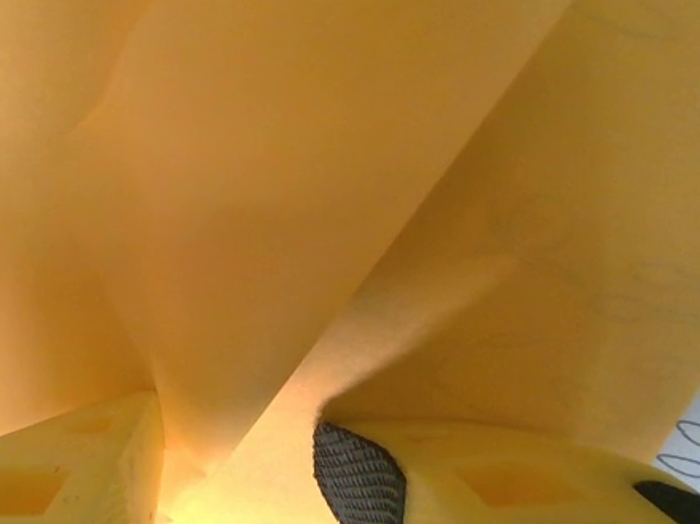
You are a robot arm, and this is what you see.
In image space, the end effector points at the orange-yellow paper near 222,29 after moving up.
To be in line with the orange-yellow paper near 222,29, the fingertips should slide 5 mm to the left.
